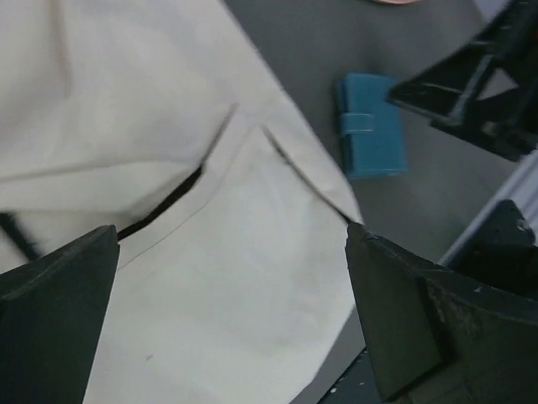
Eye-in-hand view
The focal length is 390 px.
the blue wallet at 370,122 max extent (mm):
107
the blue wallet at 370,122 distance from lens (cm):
40
